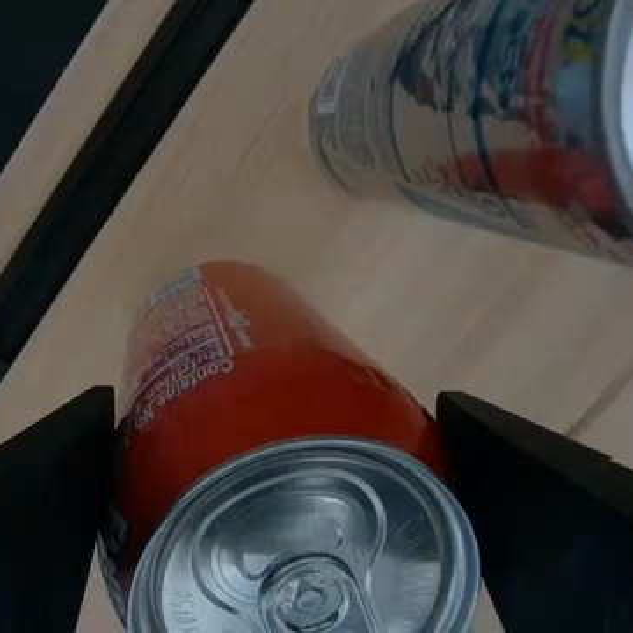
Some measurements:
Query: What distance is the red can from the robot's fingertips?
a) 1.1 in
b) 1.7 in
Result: a
